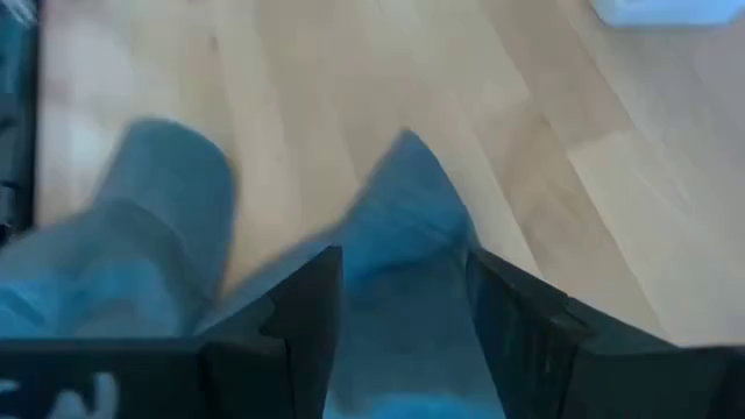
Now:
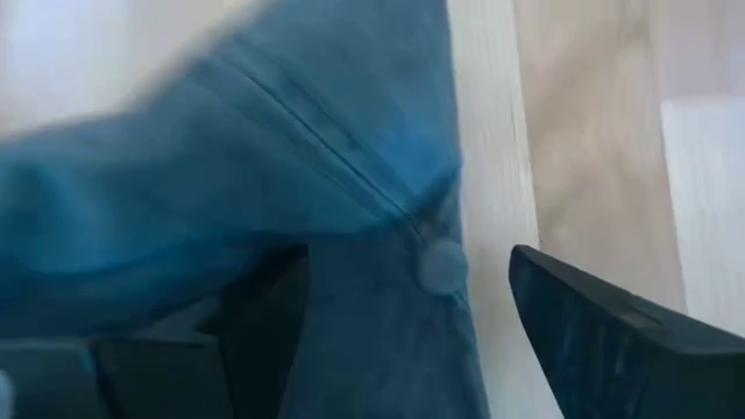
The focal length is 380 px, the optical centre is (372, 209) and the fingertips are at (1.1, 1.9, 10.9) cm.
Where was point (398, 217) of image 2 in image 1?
[449, 250]
